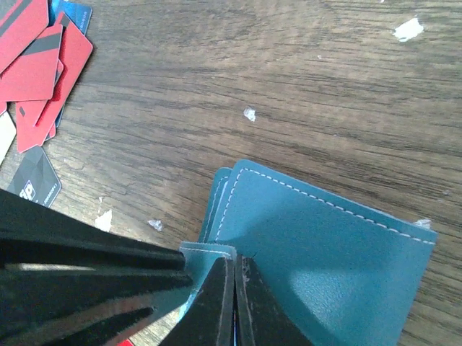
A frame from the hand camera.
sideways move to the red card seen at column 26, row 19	169 millimeters to the left
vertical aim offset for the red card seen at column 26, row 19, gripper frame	88 millimeters up
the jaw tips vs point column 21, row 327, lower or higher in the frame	higher
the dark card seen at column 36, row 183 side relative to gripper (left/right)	left
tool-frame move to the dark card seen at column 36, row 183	148 millimeters to the left, 24 millimeters down, 113 millimeters forward
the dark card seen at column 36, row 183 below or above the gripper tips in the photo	above
